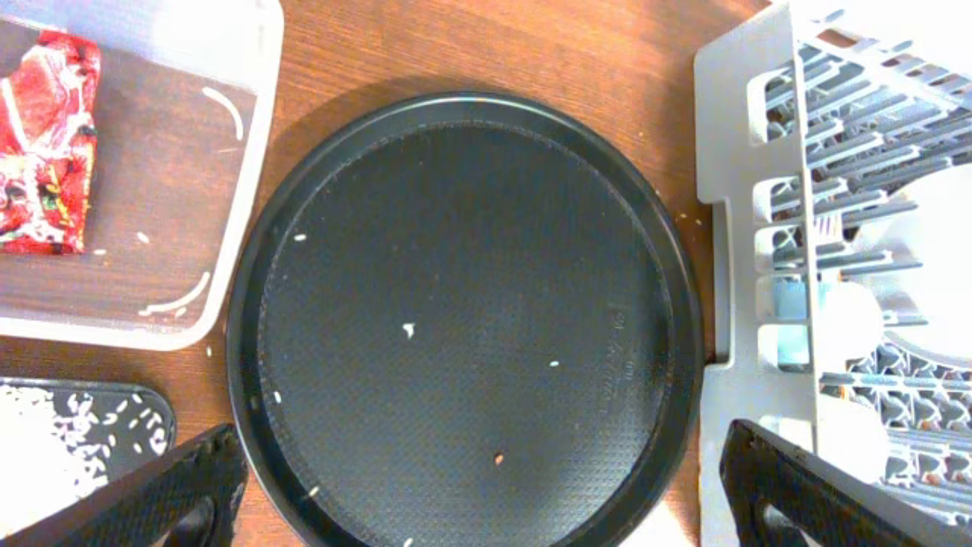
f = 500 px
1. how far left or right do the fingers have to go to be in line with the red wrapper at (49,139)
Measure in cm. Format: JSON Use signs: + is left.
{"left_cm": 24.6}
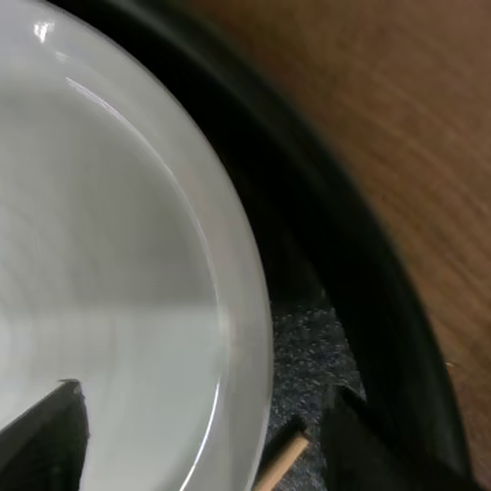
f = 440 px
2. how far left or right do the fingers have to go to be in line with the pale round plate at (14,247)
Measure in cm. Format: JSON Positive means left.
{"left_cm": 5.5}
